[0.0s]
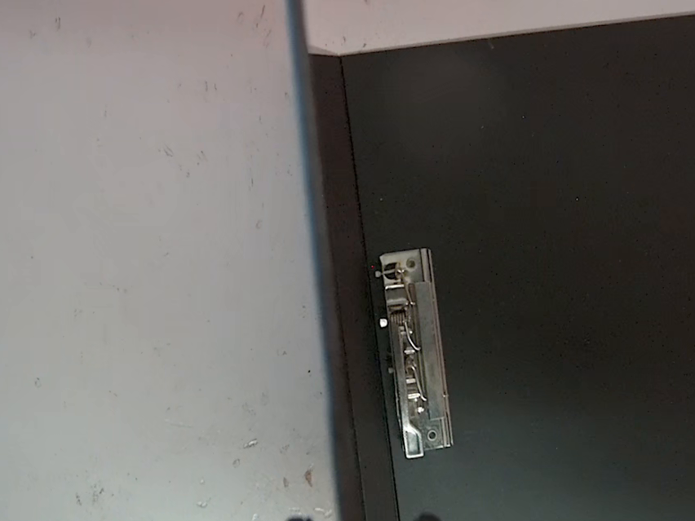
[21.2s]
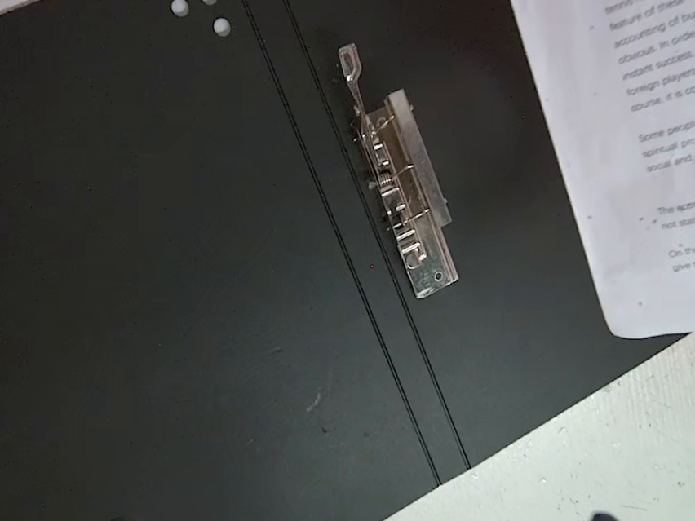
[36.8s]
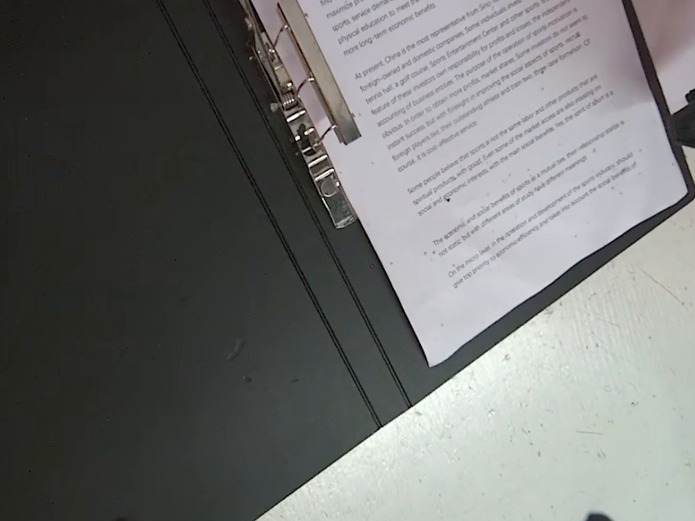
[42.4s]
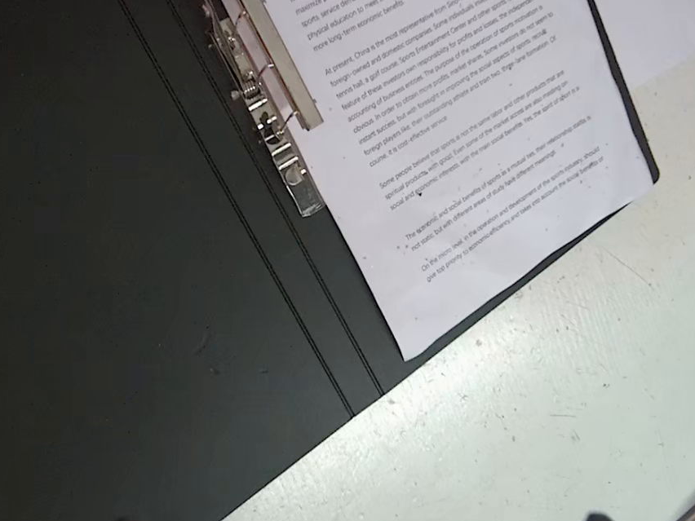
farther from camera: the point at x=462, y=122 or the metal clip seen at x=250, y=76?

The point at x=462, y=122

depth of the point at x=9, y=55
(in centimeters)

24.2 centimeters

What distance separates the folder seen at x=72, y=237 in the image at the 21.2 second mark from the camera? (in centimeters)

26.7 centimeters

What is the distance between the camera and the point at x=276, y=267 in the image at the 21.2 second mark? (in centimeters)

29.2 centimeters

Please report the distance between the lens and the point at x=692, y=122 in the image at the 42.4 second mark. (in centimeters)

37.5 centimeters

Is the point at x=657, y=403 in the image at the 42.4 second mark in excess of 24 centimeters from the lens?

Yes

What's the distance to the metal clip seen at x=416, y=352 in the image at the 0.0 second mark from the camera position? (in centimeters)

29.6 centimeters

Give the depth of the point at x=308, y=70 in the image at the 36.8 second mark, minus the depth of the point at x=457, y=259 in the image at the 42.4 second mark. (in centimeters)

-6.1 centimeters

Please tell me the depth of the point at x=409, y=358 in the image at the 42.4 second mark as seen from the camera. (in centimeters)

31.6 centimeters

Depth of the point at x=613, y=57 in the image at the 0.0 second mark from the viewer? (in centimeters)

30.7 centimeters

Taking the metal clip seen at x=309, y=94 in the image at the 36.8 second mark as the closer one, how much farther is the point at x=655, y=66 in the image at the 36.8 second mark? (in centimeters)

6.7 centimeters

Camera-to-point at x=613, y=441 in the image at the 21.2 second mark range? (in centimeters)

35.7 centimeters

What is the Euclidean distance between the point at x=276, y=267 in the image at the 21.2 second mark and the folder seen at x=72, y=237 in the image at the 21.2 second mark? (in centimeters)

10.0 centimeters

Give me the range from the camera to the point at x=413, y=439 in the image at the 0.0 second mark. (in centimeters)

29.6 centimeters

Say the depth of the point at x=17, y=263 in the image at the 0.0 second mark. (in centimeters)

28.3 centimeters

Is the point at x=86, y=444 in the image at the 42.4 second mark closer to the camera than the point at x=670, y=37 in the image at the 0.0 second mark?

Yes

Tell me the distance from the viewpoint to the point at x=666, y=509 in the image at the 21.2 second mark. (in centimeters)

37.4 centimeters

